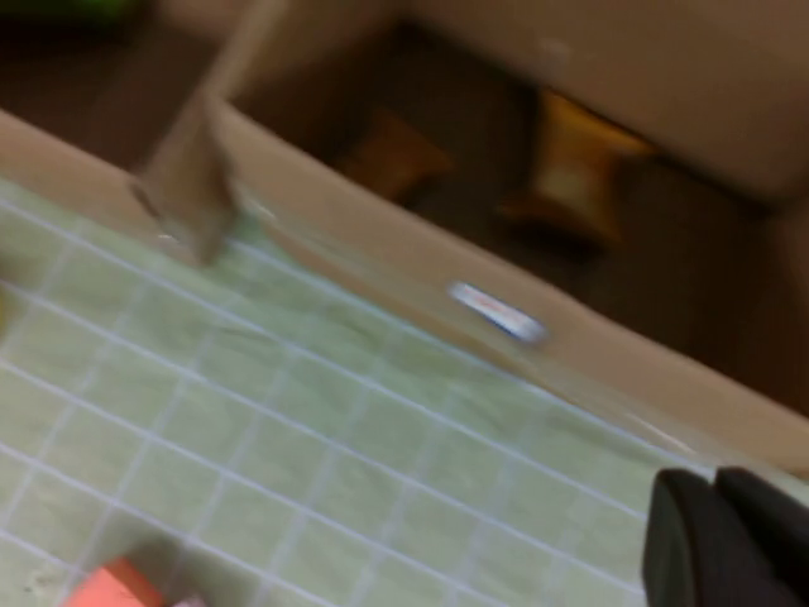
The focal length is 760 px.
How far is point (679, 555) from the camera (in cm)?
10.0
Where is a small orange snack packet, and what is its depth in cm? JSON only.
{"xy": [579, 152], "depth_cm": 46.1}
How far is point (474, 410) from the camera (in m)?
0.46
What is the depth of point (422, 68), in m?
0.48
